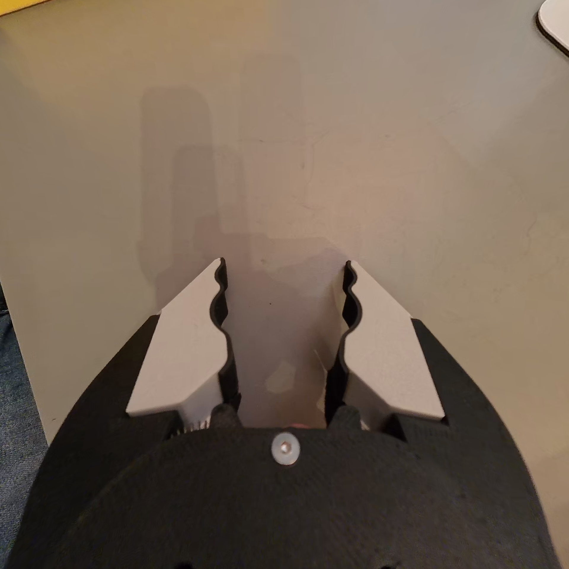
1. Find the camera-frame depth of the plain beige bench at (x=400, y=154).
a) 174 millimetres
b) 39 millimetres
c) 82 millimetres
a) 174 millimetres
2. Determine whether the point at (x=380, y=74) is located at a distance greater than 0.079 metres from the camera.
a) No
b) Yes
b) Yes
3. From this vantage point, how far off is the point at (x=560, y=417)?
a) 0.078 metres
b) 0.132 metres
b) 0.132 metres
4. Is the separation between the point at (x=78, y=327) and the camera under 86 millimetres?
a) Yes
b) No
b) No
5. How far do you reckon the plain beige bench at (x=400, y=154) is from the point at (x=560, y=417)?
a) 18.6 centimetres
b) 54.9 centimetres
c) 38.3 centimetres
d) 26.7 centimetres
a) 18.6 centimetres
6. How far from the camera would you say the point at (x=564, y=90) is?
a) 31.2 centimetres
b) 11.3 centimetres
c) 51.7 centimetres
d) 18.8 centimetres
d) 18.8 centimetres
